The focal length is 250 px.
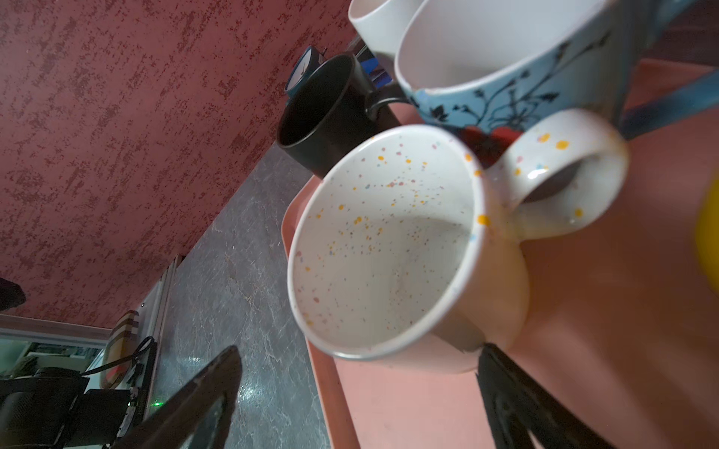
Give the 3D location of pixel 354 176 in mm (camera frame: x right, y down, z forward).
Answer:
(0, -20, 130)

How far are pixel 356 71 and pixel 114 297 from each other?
0.796 meters

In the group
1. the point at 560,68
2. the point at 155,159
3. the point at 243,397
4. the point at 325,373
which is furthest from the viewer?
the point at 155,159

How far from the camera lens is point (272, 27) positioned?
462 millimetres

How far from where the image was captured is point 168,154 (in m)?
0.503

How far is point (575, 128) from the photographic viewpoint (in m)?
0.075

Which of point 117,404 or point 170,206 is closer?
point 117,404

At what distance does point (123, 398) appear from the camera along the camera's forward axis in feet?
1.229

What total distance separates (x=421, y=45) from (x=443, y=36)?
0.015m

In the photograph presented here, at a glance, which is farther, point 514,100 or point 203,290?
point 203,290

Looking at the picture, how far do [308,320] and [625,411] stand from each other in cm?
12.9

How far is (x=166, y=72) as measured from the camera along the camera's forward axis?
43.8 centimetres

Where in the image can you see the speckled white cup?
(388, 249)

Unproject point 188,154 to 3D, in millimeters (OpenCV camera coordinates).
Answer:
(-339, -121, 517)

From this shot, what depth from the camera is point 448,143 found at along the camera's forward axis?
0.091m

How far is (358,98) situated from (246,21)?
0.422 meters

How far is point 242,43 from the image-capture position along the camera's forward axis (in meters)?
0.457

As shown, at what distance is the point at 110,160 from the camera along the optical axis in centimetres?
47.3
